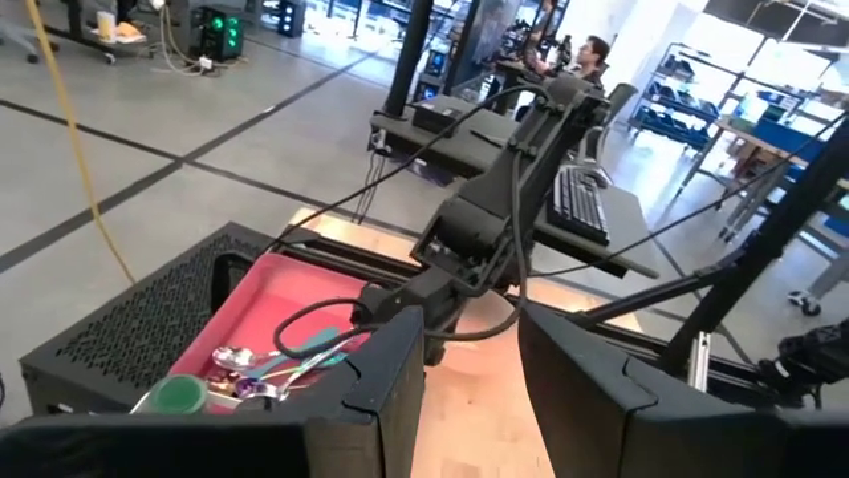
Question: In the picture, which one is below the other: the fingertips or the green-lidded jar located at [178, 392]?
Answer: In the picture, the green-lidded jar located at [178, 392] is below the fingertips.

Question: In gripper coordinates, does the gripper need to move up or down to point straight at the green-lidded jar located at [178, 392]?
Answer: Move the gripper down.

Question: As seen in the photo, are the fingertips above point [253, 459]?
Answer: Yes.

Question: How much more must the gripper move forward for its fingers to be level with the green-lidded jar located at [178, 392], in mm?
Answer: Looks like 196 mm.

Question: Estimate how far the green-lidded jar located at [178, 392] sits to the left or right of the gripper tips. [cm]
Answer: Just about 22.0 cm to the left.

